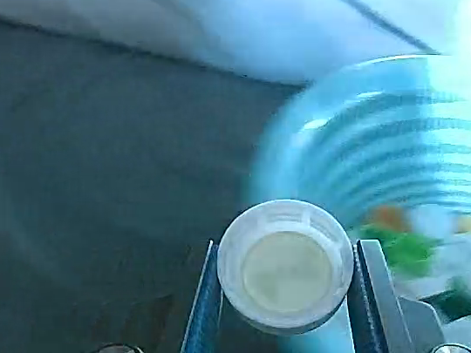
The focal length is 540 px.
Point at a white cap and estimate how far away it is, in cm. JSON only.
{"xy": [283, 255], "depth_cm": 11.4}
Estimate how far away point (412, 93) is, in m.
0.40
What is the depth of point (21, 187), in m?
0.37
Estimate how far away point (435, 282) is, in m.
0.33
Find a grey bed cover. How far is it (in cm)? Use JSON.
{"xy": [12, 165], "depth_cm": 38.9}
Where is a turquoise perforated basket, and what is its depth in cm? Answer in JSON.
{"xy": [467, 137], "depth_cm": 42.1}
